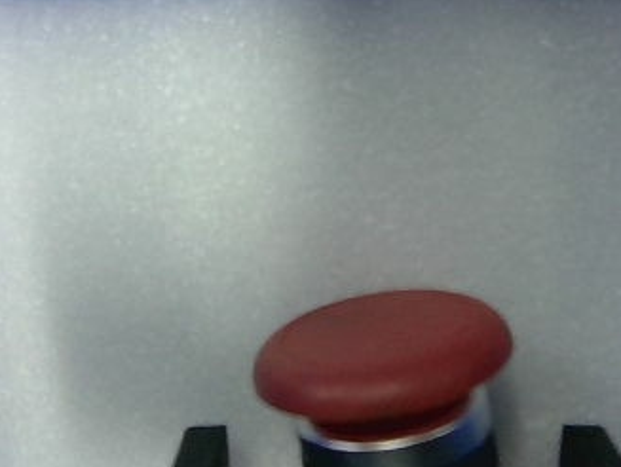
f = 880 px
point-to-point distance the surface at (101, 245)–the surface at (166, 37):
37 millimetres
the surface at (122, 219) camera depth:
152 millimetres
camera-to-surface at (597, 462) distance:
143 millimetres
